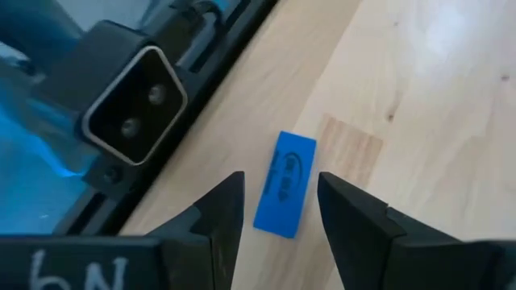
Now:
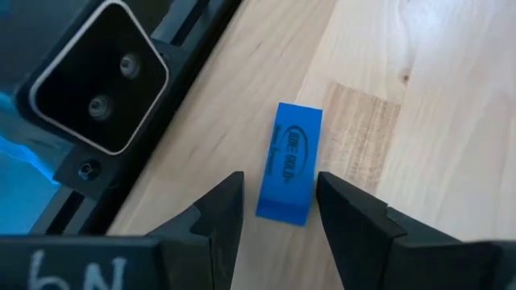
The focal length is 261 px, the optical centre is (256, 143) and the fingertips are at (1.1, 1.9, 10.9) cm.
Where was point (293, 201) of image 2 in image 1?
[285, 216]
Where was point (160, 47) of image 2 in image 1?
[180, 75]
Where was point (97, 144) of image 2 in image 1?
[124, 156]
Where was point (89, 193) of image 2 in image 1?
[111, 195]
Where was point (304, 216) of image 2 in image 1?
[294, 229]
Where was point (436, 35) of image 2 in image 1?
[421, 82]
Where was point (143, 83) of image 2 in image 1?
[165, 106]
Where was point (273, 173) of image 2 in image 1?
[270, 192]
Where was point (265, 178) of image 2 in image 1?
[263, 196]
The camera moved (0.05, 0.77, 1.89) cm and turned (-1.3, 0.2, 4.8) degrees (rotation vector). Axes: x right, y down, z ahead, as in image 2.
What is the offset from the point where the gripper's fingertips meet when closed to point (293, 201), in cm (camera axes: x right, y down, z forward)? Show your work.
Match in image 1: (285, 216)
Lens distortion: small
Corrected for the turn = (285, 216) rotated by (1.3, -0.2, -4.8) degrees = (290, 207)
Disparity in y = 207 − 201 = 6 px, too small to triangulate
Depth ≈ 10.1 cm
Right of the camera = (x − centre x) × depth ÷ focal length = (293 − 256) × 10.1 ÷ 261 = 1.4 cm
Down from the camera = (y − centre y) × depth ÷ focal length = (201 − 143) × 10.1 ÷ 261 = 2.2 cm
Offset = (right, down, depth) − fingertips = (1.4, 2.2, 10.1) − (1.1, 1.9, 10.9) = (0.3, 0.3, -0.8) cm
Between the fingers? yes
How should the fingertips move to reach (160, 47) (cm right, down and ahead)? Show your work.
Match in image 1: (180, 75)
Lens distortion: small
Corrected for the turn = (180, 75) rotated by (1.3, -0.2, -4.8) degrees = (173, 75)
Disparity in y = 75 − 47 = 28 px
Pixels from centre = 75 − 143 = -68 px
Depth = (focal length × move down − pixels from centre × move ahead) ÷ disparity = (261 × 0.77 − (-68) × 1.89) ÷ 28 = (200.97 − (-128.52)) ÷ 28 = 329.49 ÷ 28 = 11.8 cm
Right of the camera = (x − centre x) × depth ÷ focal length = (160 − 256) × 11.8 ÷ 261 = -4.3 cm
Down from the camera = (y − centre y) × depth ÷ focal length = (47 − 143) × 11.8 ÷ 261 = -4.3 cm
Offset = (right, down, depth) − fingertips = (-4.3, -4.3, 11.8) − (1.1, 1.9, 10.9) = (-5.4, -6.2, 0.9) cm
Between the fingers? no
